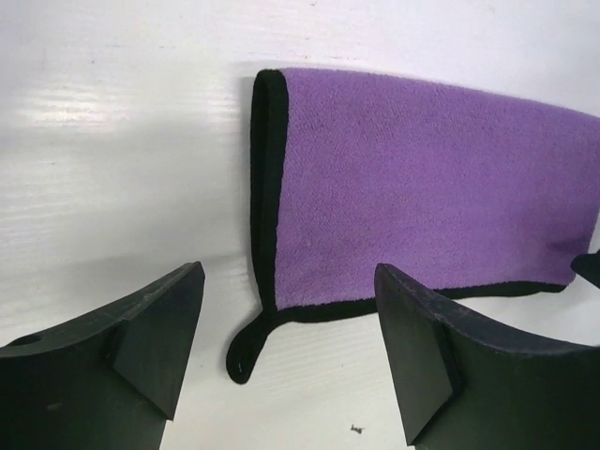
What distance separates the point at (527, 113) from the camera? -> roughly 24.3 centimetres
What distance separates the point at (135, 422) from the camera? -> roughly 9.1 centimetres
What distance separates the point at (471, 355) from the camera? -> roughly 6.7 centimetres
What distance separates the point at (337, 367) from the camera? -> roughly 23.6 centimetres
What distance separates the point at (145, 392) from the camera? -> roughly 9.6 centimetres
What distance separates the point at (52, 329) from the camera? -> roughly 8.3 centimetres
